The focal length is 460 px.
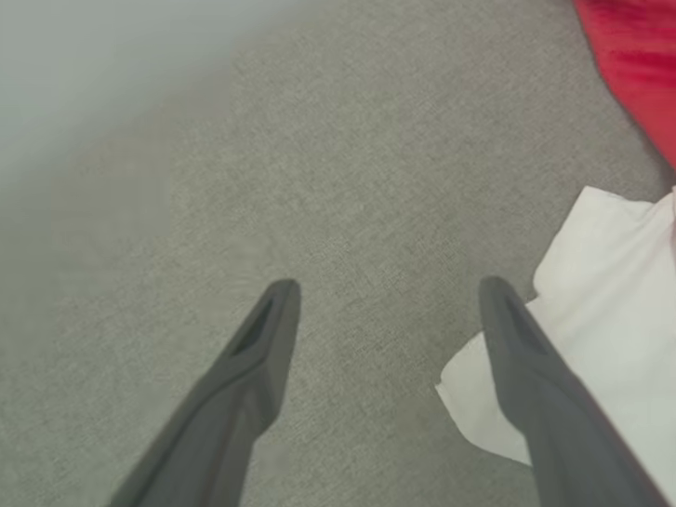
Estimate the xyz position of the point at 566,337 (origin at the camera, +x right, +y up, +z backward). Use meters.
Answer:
(0.106, -0.039, -0.198)

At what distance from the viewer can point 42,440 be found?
10.20 inches

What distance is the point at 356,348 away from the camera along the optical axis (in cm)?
22.5

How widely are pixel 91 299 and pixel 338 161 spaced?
165 millimetres

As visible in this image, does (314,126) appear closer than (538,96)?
No

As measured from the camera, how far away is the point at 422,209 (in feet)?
0.791

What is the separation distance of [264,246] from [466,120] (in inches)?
5.33

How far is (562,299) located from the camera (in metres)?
0.204

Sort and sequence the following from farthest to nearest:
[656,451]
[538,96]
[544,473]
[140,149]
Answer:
[140,149] → [538,96] → [656,451] → [544,473]

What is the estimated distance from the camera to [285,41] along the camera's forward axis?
328 millimetres

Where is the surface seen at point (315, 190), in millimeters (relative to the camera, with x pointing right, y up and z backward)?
(-12, 36, -266)

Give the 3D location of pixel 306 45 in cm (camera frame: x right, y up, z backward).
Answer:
(-2.1, 14.4, -32.0)

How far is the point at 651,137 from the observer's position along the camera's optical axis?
0.209m

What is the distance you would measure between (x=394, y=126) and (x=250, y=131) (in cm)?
9.4

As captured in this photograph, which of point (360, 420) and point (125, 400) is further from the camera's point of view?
point (125, 400)

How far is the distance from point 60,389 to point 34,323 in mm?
50

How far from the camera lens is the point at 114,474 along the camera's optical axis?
0.239m

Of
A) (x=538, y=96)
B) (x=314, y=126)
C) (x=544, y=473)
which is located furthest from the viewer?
(x=314, y=126)

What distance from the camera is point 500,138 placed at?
0.802 feet

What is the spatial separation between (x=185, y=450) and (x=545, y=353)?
61mm

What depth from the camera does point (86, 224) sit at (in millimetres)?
312

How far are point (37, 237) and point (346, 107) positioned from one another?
22.0 centimetres

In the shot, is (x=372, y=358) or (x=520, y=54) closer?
(x=372, y=358)
